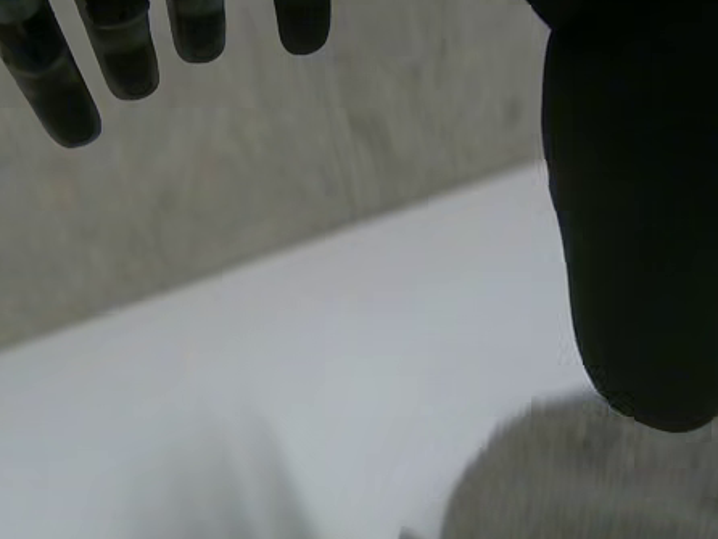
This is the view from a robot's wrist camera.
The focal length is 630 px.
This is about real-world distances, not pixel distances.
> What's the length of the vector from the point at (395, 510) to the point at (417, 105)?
roughly 50.6 cm
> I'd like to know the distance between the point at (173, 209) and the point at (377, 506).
roughly 43.5 cm
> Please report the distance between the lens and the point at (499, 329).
roughly 48.4 cm
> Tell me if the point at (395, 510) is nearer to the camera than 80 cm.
yes
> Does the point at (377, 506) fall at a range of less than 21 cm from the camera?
no
